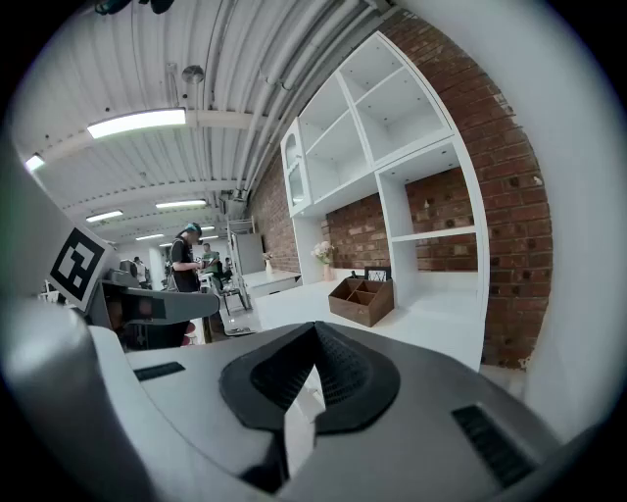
- Judging by depth only, is the container seen at [363, 299] nearer to the viewer than point [299, 226]?
- Yes
- Camera-to-point [409, 270] range? Use a full sentence.
- Point [409, 270] sits 55.4 centimetres from the camera.
- how far away is point [250, 277] from the camera in this shot
Use a full sentence.
- The estimated depth of point [250, 277] from the camera is 202.8 centimetres.
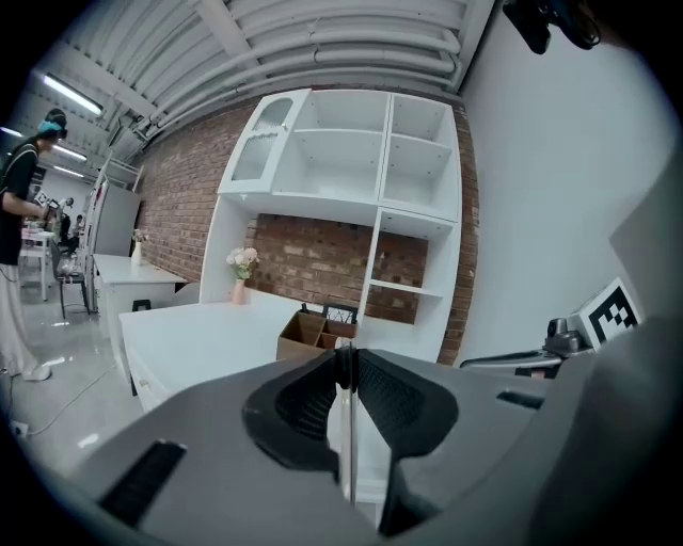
- Judging by depth only, is point [367, 194] nearer to the viewer than the box seen at [304, 333]?
- No
- Camera-to-point [433, 325] range? Use a full sentence.
- Point [433, 325] sits 52.0 centimetres from the camera.
- how far away is point [417, 173] from the camera in this shot
Use a full sentence.
- The estimated depth of point [417, 173] from the camera is 70.6 centimetres.
